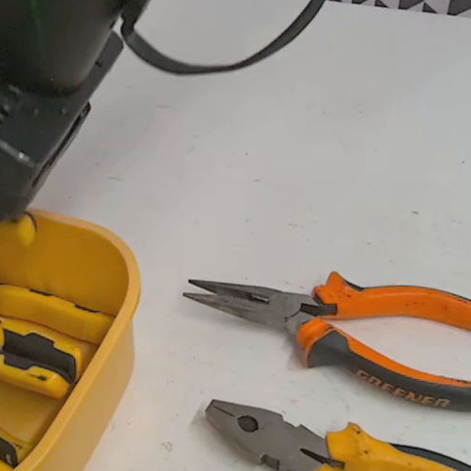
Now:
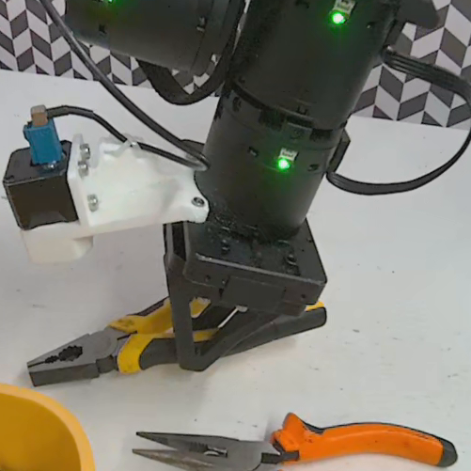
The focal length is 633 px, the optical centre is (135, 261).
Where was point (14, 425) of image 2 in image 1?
[80, 263]
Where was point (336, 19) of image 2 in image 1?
moved
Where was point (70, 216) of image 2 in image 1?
moved
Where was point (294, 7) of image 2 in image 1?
moved
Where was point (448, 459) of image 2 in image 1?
out of view
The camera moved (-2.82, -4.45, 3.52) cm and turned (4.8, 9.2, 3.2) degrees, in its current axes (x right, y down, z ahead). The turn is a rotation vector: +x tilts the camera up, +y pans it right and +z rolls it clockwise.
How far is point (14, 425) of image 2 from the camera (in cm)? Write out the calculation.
Same point in image 1: (80, 263)
Lens distortion: small, but non-square pixels can throw off triangulation
Depth by eye ≈ 31.1 cm
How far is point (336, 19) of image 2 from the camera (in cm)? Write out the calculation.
Same point in image 1: it moved, so can't triangulate
Depth by eye ≈ 23.8 cm
